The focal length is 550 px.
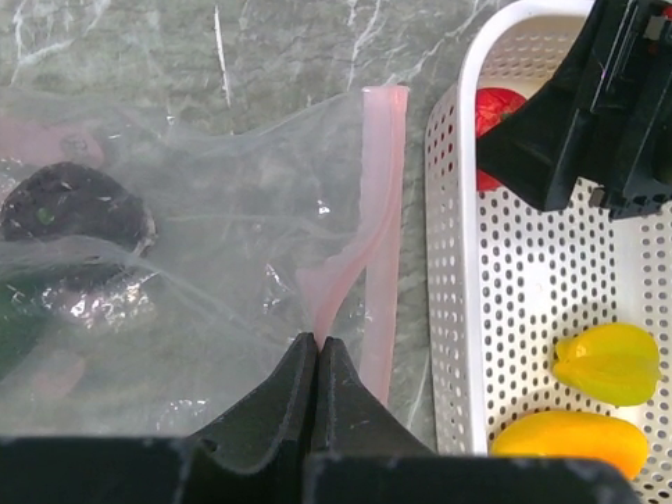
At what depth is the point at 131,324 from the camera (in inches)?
12.31

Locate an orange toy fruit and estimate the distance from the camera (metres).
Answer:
(569, 442), 0.361 metres

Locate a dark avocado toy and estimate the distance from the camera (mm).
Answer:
[72, 208], 304 mm

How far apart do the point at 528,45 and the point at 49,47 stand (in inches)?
11.38

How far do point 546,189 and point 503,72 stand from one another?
15.2 cm

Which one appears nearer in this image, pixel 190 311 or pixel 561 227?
pixel 190 311

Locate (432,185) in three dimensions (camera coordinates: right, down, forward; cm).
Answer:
(6.4, -4.4, 36.4)

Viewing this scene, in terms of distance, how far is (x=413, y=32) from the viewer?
0.393 m

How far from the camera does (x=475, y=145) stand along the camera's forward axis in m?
0.328

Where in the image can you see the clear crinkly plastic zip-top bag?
[181,246]

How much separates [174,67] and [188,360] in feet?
0.575

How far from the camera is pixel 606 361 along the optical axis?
381 millimetres

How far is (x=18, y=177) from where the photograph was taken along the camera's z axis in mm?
297

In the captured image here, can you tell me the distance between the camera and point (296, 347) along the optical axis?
13.2cm

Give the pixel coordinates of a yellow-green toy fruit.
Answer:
[607, 361]

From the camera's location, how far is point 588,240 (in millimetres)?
435

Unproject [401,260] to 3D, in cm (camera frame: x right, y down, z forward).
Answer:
(4.6, 0.6, 38.1)

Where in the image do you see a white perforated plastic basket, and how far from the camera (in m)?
(447, 268), 0.333 m

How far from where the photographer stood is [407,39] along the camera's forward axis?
1.282 ft

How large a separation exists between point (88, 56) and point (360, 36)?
173 millimetres

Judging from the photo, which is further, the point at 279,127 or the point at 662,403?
the point at 662,403

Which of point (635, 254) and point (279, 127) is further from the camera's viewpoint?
point (635, 254)
